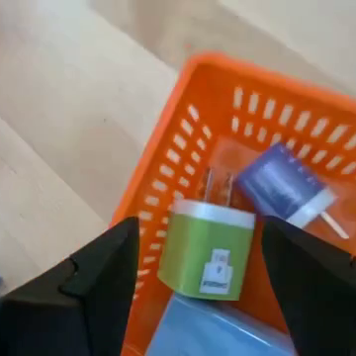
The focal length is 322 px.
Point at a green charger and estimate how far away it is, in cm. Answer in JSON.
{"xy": [207, 251], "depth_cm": 12.5}
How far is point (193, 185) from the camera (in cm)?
16.7
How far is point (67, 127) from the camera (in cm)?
19.8
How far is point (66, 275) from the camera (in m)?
0.066
